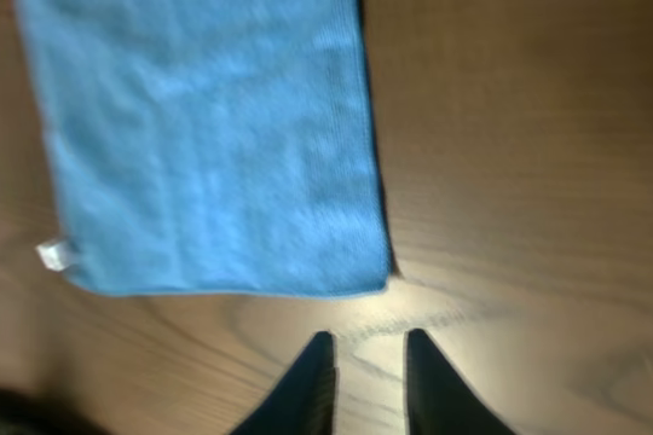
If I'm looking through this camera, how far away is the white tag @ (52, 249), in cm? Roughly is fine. Around 35 centimetres
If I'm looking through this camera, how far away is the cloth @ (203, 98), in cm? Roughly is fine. Around 26 centimetres
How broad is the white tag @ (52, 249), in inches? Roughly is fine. Around 1 inch
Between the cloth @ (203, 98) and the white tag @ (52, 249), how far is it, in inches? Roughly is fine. Around 9 inches
